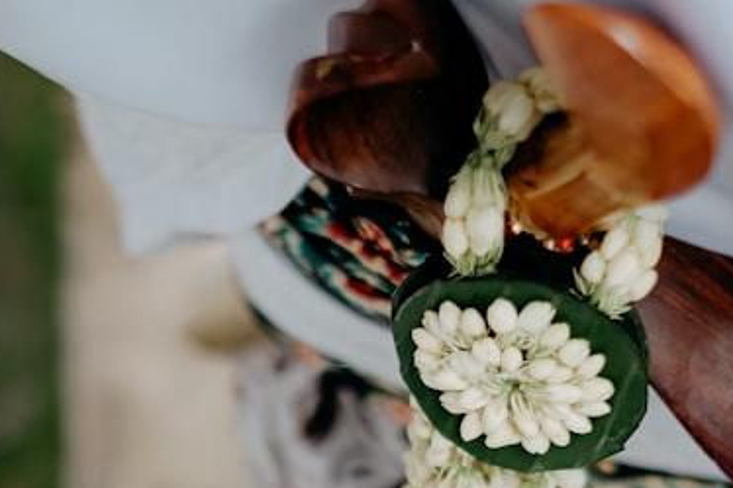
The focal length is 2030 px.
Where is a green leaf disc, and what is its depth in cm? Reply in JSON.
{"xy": [569, 312], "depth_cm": 36.8}
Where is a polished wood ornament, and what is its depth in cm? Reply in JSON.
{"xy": [712, 314], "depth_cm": 38.4}
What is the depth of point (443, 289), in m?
0.376
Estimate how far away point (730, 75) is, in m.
0.342
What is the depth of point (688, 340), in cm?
38.4
